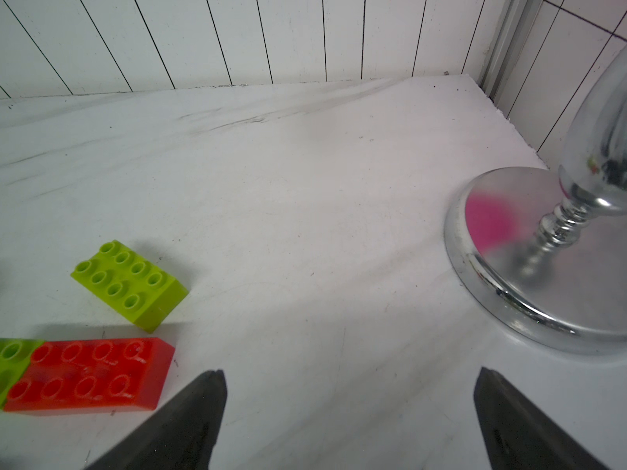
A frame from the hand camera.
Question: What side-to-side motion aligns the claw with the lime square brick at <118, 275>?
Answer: Left: 15.4 centimetres

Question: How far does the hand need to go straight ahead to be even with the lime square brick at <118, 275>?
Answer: 8.0 centimetres

